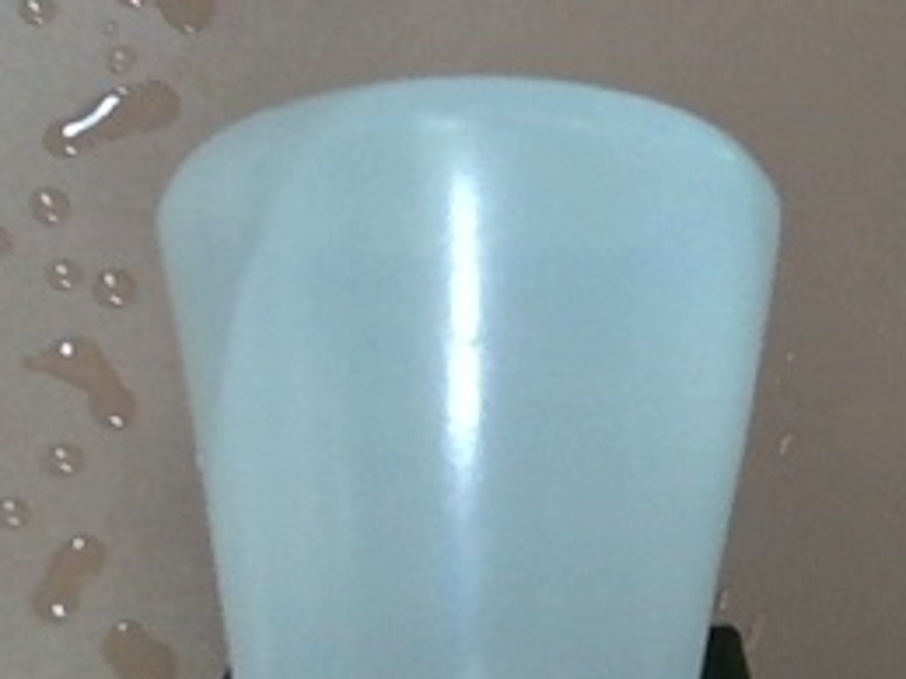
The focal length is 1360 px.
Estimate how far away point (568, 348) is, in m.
0.127
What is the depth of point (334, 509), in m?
0.126
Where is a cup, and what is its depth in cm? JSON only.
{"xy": [470, 299], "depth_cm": 12.6}
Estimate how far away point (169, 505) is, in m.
0.357
